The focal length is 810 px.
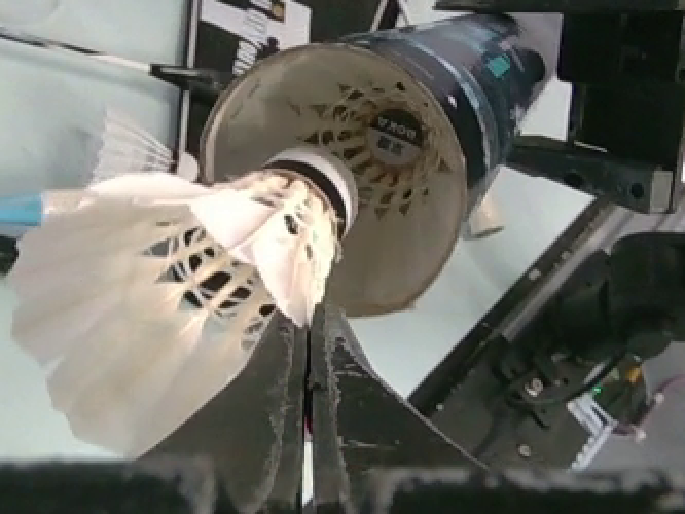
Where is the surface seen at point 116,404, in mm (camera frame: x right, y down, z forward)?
(-44, 29, 157)

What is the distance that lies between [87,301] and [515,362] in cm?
57.0

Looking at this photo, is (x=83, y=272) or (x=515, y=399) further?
(x=515, y=399)

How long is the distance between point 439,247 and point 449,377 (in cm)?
48.9

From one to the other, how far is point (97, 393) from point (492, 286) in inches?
23.41

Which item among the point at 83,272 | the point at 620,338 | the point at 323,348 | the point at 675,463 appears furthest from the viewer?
the point at 675,463

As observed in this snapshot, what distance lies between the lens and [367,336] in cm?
64.0

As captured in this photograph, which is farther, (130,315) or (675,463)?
(675,463)

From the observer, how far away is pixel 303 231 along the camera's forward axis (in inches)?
6.08

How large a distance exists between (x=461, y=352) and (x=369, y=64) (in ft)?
1.705

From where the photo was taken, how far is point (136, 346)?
15.9 cm

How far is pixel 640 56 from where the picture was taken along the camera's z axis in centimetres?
38.8

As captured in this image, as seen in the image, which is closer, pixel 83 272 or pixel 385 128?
pixel 83 272

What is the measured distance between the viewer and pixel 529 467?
661 millimetres

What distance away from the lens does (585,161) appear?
39.2cm

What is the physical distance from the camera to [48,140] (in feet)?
1.846

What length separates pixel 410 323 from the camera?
66.4 centimetres

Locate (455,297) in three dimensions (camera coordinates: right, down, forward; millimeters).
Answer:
(97, 34, 697)

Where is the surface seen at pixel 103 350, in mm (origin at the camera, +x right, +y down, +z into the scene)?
(-47, 18, 159)

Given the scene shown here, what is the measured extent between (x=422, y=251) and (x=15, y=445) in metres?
0.382

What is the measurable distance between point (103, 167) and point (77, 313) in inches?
15.23

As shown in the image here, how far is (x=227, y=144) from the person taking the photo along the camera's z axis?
19.7 cm

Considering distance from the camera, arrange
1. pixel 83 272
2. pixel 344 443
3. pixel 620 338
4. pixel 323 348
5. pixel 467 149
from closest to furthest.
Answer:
pixel 344 443 → pixel 323 348 → pixel 83 272 → pixel 467 149 → pixel 620 338
